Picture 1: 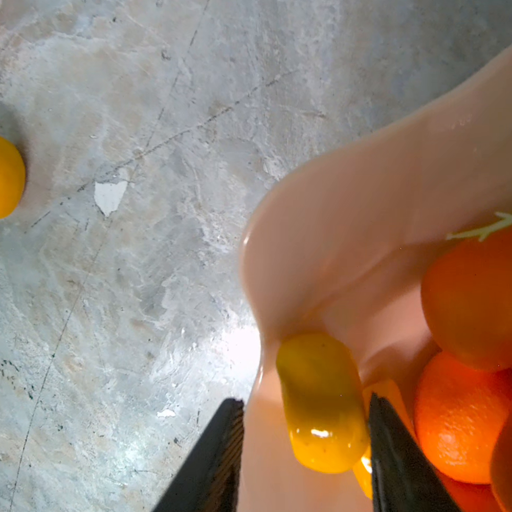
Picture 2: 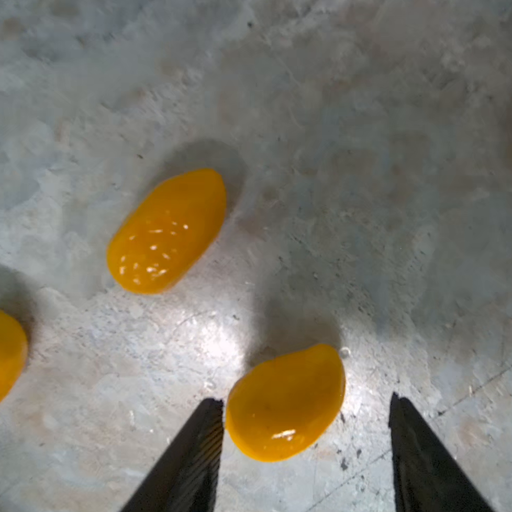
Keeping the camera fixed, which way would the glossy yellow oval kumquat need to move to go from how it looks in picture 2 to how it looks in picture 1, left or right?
Right.

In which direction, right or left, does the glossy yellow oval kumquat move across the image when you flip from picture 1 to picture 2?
Left.

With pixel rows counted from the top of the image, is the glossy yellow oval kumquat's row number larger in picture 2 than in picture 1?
No.

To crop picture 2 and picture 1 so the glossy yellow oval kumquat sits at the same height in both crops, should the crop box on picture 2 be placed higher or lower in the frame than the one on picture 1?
Higher.

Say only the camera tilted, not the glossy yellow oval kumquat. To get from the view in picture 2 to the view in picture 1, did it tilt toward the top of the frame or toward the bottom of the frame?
Toward the top of the frame.

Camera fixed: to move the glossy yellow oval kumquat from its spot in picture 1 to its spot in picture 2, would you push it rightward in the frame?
No.

